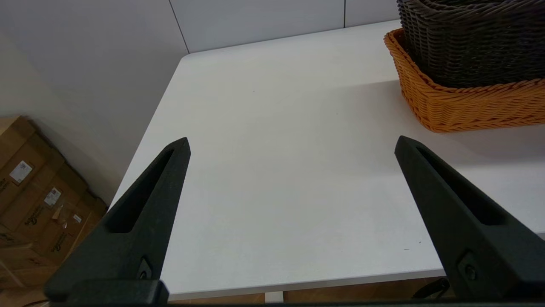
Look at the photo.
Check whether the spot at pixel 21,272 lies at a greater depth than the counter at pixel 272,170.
Yes.
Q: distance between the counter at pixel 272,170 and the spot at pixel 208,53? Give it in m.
0.425 meters.
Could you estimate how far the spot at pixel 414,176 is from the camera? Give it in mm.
110 millimeters.
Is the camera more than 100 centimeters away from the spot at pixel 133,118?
No.
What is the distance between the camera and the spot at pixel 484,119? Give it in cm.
35.5 centimeters.
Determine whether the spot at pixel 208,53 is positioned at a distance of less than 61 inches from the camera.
Yes.
